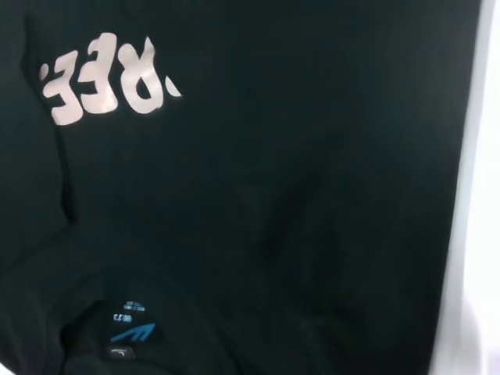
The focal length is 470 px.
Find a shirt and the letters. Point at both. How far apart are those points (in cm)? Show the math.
Shirt: pixel (391, 226), depth ≈ 22.3 cm
Letters: pixel (101, 79), depth ≈ 32.4 cm
Offset in the image plane ≈ 19.2 cm
Depth offset = 32.4 - 22.3 = 10.1 cm
Distance = sqrt(offset in the image plane^2 + depth offset^2) = sqrt(19.2^2 + 10.1^2) = 21.7 cm
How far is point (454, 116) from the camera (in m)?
0.207
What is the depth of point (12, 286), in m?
0.382
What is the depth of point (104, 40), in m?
0.322
